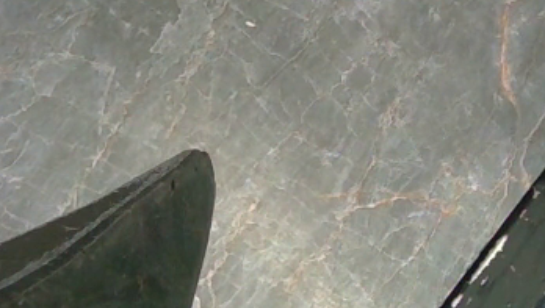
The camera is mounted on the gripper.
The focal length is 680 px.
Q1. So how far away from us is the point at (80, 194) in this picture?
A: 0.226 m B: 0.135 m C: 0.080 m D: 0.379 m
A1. D

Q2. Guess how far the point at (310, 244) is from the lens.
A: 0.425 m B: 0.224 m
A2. A

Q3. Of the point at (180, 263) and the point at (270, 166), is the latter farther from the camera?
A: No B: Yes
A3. B

